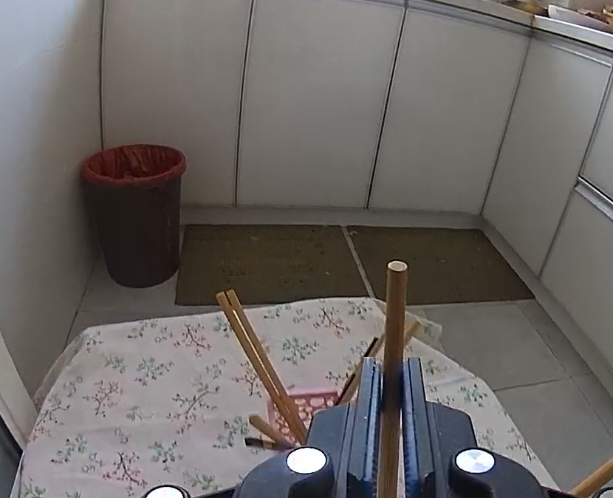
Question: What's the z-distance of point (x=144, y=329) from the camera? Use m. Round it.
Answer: about 0.62 metres

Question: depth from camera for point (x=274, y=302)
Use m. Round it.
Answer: about 1.12 metres

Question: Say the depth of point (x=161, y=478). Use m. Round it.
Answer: about 0.43 metres

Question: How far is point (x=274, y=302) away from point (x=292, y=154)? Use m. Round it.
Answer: about 0.43 metres

